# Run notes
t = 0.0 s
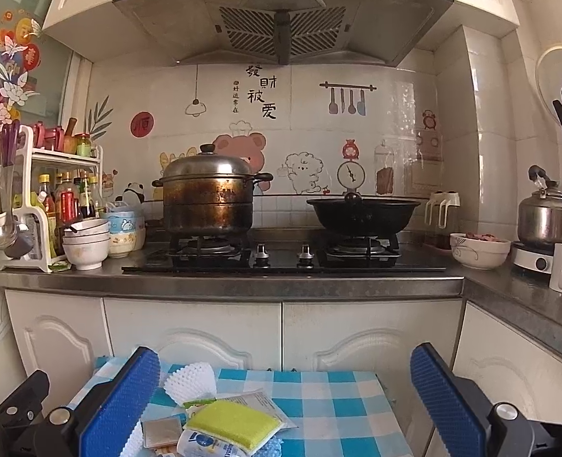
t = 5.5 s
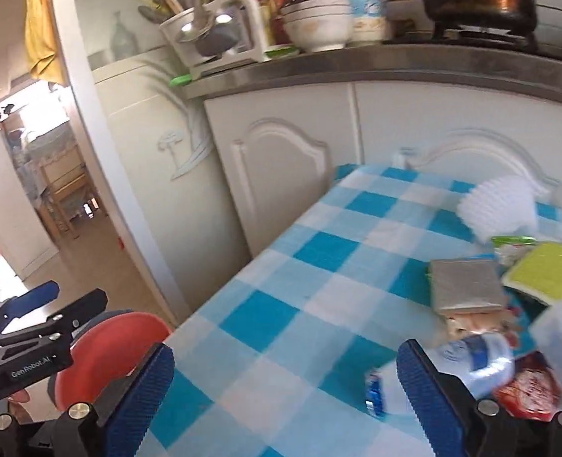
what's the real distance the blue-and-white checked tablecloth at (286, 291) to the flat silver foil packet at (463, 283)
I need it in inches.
6.4
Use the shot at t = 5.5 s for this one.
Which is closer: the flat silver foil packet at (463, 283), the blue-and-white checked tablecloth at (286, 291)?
flat silver foil packet
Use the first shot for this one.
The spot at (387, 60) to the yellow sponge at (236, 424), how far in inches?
48.6
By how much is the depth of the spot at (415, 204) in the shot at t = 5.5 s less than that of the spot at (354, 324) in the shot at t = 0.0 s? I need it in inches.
9.0
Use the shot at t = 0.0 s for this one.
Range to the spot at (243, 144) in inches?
43.0
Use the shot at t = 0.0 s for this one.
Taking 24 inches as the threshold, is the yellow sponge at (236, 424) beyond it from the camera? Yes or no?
No.
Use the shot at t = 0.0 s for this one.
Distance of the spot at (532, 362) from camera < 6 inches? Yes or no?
No.
